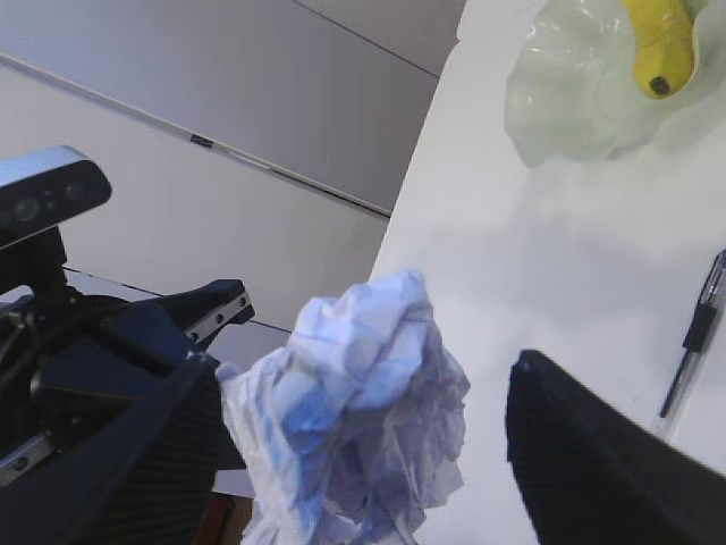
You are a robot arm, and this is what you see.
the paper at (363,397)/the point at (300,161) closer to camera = paper at (363,397)
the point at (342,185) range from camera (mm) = 1473
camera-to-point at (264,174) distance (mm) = 1392
